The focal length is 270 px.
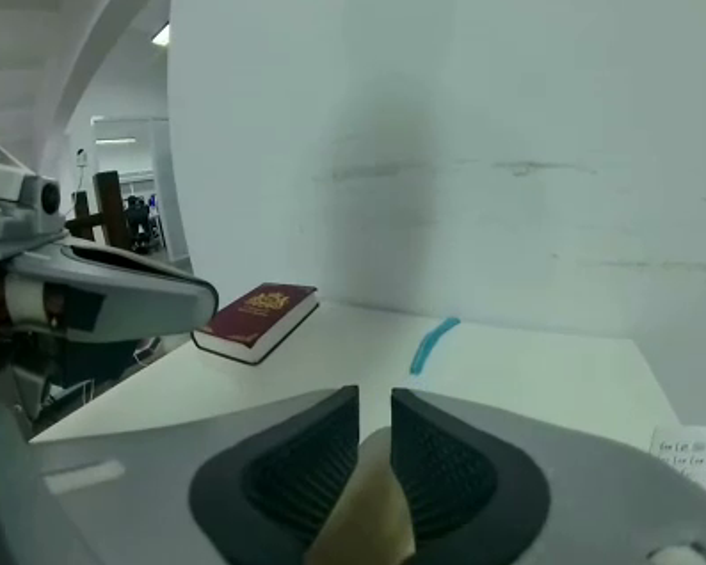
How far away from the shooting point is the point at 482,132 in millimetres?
343

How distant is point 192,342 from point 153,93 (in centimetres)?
451.2

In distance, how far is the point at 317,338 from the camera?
0.473 metres

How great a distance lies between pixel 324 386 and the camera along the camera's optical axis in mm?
364

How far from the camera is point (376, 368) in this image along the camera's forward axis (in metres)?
0.389

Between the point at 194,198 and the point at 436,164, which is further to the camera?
the point at 194,198

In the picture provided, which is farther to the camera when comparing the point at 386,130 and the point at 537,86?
the point at 386,130

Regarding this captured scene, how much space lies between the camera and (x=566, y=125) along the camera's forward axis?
0.916 feet

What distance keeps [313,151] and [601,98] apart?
49.7 cm

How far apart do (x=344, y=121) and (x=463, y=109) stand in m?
0.211

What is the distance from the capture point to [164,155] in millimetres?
3475

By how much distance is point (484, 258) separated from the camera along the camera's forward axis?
1.350 ft

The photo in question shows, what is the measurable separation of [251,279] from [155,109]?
14.120ft

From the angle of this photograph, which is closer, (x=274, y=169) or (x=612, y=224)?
(x=612, y=224)

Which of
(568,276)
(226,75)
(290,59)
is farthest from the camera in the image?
(226,75)

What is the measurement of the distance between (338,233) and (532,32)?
0.481m

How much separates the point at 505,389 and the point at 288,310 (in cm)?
37.2

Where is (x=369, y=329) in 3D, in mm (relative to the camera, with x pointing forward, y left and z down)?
(482, -28, 85)

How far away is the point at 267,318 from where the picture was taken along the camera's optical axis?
46.3 centimetres

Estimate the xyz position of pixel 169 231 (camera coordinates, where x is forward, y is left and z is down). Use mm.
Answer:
(3857, 2935, -767)

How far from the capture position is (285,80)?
1.510 ft

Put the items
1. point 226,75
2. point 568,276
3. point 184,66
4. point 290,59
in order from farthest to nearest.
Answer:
point 184,66, point 226,75, point 290,59, point 568,276

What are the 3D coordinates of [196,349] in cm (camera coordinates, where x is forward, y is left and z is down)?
(46.5, 29.1, 12.6)
